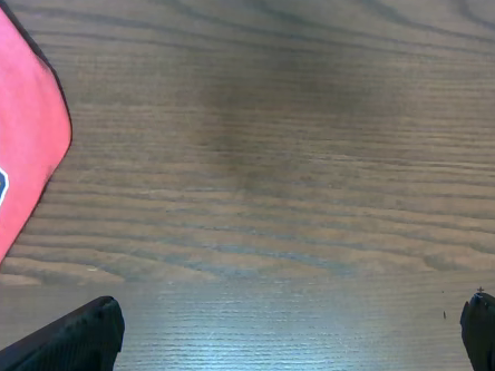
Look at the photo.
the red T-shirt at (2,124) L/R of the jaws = left
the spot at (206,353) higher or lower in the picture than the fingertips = lower
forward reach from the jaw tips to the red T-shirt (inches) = 7.4
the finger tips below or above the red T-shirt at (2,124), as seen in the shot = below
